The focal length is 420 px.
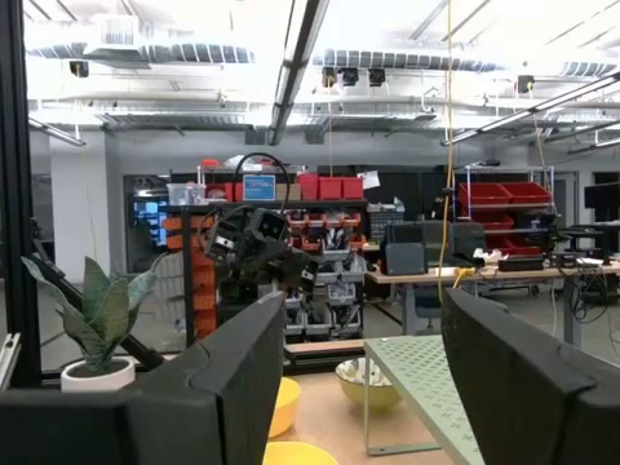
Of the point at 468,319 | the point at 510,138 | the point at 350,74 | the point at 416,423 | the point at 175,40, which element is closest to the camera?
the point at 468,319

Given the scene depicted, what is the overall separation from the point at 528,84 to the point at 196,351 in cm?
532.9

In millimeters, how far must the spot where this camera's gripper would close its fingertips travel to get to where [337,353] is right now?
739

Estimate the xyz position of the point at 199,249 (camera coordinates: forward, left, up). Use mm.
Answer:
(2800, 733, -117)

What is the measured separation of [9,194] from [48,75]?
4321mm

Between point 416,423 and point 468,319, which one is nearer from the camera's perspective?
point 468,319

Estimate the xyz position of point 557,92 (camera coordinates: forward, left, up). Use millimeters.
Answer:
(4826, -2912, 1649)

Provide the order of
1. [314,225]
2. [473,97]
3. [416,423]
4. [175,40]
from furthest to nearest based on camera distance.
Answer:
[473,97]
[175,40]
[314,225]
[416,423]

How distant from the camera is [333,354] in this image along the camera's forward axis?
32.02 inches

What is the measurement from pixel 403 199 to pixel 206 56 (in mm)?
2668

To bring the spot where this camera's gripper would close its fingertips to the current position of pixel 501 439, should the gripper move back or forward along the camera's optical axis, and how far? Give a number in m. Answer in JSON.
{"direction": "back", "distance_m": 0.033}

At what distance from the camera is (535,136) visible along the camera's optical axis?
521.4 cm

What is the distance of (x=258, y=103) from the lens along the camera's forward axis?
4.746 metres

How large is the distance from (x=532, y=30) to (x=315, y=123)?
2.414 m

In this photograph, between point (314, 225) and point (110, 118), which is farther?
point (110, 118)

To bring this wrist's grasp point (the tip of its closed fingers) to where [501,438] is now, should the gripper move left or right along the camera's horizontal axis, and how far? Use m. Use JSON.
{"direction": "right", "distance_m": 0.023}

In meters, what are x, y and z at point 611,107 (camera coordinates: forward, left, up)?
(4.847, -3.583, 1.481)

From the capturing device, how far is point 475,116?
16.744 feet

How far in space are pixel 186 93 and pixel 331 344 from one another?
4.070 metres

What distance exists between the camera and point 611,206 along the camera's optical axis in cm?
442.7

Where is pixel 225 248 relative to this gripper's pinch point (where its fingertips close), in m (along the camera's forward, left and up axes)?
(0.469, 0.129, -0.003)

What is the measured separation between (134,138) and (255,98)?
1655mm

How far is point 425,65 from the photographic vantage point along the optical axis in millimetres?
3841

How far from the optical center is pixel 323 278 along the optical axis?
241.0 centimetres

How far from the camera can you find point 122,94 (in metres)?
4.274

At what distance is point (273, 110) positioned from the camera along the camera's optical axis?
15.667 feet

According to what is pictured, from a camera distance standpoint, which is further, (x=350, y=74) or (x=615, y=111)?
(x=615, y=111)
